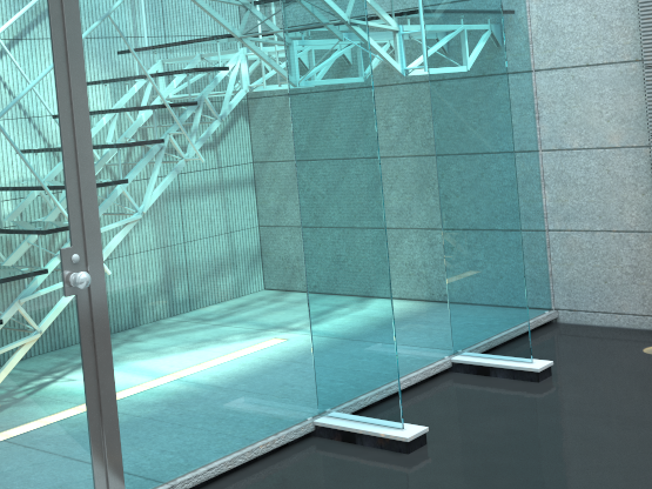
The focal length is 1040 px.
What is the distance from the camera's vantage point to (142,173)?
3267mm

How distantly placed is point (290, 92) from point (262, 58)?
0.60ft

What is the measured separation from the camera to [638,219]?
5060mm

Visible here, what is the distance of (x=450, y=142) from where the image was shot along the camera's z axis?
14.8 feet

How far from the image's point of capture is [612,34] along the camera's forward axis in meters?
4.97

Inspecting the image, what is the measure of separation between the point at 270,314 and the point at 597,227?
2.12 m

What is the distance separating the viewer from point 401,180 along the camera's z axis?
14.4 feet

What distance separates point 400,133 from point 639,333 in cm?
161

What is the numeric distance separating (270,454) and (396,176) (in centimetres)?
127

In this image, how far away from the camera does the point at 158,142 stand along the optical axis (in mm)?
3314

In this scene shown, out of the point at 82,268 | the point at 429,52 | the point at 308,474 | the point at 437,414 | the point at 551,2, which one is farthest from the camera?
the point at 551,2

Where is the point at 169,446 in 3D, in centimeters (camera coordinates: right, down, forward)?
(-50, 64, 340)

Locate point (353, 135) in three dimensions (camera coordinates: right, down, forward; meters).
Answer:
(0.10, -0.38, 3.66)

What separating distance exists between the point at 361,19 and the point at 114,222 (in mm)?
1113

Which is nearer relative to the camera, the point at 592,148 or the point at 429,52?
the point at 429,52

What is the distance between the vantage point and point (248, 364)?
3.67 m

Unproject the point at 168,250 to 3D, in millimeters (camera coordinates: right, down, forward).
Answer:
(-509, 21, 3366)

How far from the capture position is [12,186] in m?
2.90

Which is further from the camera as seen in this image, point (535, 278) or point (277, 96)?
point (535, 278)

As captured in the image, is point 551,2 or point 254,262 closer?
point 254,262

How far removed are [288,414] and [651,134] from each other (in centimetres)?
215

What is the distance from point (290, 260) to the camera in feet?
12.6

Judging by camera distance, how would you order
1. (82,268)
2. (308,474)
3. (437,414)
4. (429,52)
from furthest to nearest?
(429,52) > (437,414) > (308,474) > (82,268)
